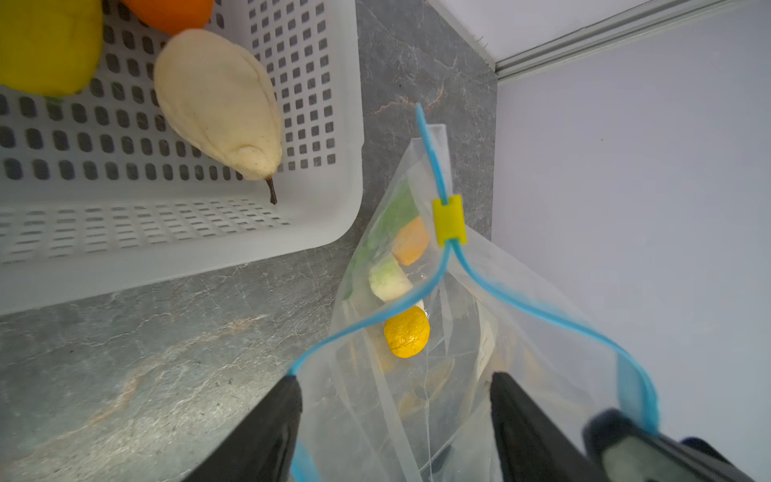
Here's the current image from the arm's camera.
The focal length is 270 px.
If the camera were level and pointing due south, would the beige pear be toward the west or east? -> east
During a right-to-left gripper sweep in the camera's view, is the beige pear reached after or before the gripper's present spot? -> after
